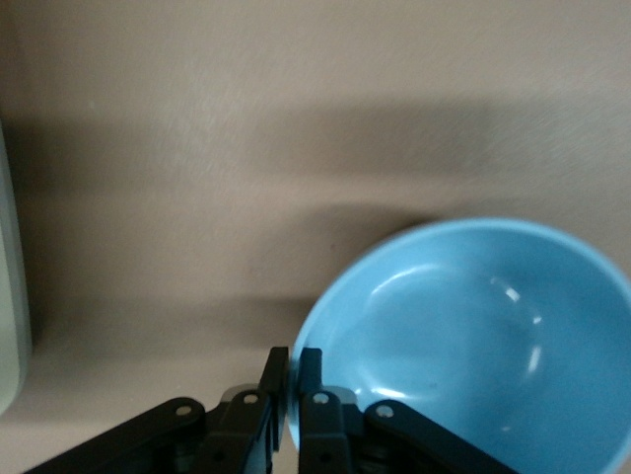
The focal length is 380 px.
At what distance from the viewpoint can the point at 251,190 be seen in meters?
0.173

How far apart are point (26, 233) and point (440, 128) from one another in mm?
197

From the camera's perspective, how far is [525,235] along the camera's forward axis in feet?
0.490

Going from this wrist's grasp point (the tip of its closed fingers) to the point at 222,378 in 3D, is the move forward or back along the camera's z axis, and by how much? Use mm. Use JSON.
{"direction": "forward", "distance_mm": 34}

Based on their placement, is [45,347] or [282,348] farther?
[45,347]

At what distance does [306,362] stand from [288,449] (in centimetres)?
9.4

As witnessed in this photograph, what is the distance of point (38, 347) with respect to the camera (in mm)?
194

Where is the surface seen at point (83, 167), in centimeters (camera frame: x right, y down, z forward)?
(-10.6, -3.3, 17.1)

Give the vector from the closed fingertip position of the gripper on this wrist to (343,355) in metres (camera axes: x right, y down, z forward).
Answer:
(0.022, -0.008, 0.019)

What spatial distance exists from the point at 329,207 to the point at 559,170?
0.342ft

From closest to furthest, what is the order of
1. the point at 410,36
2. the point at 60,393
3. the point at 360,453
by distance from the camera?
the point at 360,453, the point at 410,36, the point at 60,393

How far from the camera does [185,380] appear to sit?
0.651ft

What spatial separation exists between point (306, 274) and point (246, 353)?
0.052 m

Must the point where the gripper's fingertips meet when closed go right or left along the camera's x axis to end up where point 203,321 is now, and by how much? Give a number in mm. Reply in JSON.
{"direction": "left", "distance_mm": 47}

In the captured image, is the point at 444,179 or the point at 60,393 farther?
the point at 60,393

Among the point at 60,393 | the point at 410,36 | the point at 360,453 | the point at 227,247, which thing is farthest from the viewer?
the point at 60,393

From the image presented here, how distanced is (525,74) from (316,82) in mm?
88

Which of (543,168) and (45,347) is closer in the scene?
(543,168)

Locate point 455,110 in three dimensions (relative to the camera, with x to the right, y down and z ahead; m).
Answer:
(0.059, -0.056, 0.164)

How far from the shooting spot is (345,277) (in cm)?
15.1

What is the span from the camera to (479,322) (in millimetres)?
183

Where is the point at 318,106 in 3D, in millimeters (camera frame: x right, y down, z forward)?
(0, -58, 164)

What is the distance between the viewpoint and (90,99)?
6.44 inches

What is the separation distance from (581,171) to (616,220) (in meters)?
0.030

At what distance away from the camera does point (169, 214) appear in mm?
176

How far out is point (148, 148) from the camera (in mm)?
169

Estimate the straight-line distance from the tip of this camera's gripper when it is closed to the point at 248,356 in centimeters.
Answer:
3.9
